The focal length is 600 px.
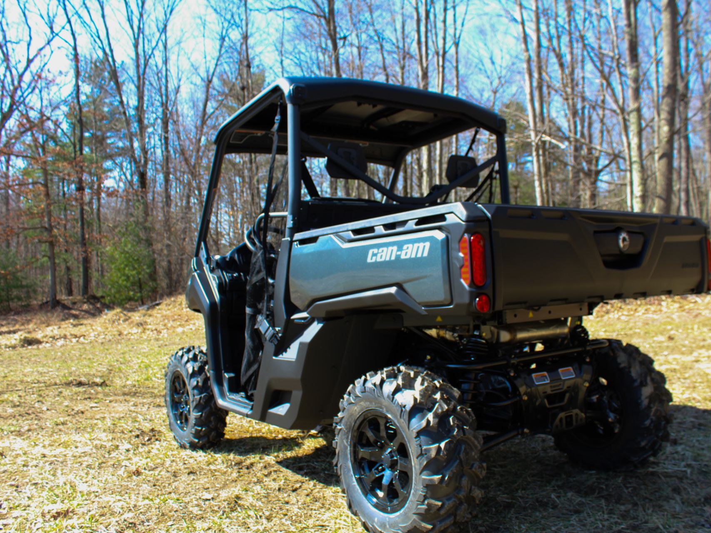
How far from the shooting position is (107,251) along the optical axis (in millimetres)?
21116

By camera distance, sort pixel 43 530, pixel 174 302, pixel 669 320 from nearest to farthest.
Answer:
pixel 43 530, pixel 669 320, pixel 174 302

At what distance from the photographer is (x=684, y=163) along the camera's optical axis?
23808 millimetres

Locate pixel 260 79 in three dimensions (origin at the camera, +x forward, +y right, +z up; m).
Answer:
(24.48, -3.87, 7.60)

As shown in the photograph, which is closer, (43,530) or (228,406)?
(43,530)

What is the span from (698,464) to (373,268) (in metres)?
2.63

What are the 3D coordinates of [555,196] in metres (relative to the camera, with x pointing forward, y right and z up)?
(24.12, 8.09, 2.82)

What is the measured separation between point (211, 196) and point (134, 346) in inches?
305

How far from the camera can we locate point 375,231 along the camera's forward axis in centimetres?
276

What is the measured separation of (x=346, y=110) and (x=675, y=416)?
3.56 m

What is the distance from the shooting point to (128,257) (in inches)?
801

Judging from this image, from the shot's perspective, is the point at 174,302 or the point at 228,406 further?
the point at 174,302

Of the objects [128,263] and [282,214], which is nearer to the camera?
[282,214]

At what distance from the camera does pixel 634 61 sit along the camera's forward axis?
39.1 feet

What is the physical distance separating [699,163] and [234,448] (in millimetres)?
38662

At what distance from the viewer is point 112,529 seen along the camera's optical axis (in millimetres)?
2986

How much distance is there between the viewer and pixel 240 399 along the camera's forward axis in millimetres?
3862

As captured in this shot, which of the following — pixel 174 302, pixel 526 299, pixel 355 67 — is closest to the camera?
pixel 526 299

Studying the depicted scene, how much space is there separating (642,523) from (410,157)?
18288 mm

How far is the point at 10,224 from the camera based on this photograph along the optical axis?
2080 cm

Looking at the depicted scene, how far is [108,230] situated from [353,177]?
79.9ft

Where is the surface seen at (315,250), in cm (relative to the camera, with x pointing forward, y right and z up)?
(306, -20, 8)

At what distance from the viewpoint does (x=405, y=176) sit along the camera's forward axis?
9783 mm
